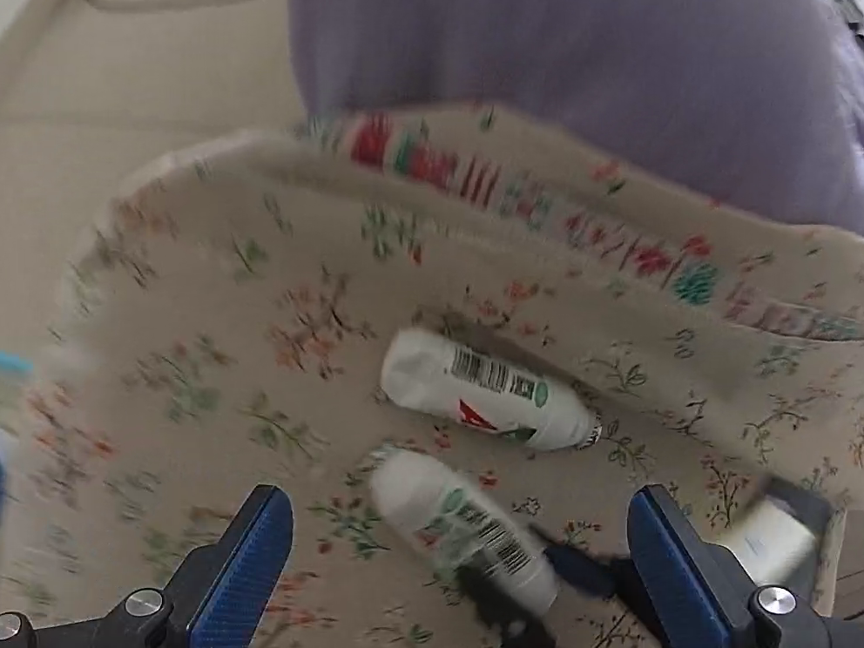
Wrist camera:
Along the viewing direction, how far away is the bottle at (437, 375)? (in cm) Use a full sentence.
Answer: The bottle at (437, 375) has a depth from the camera of 25.0cm.
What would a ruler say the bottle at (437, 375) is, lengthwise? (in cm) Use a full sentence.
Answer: The object referred to as the bottle at (437, 375) is roughly 11.8cm long.
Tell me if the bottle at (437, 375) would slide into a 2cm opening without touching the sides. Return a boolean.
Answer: False
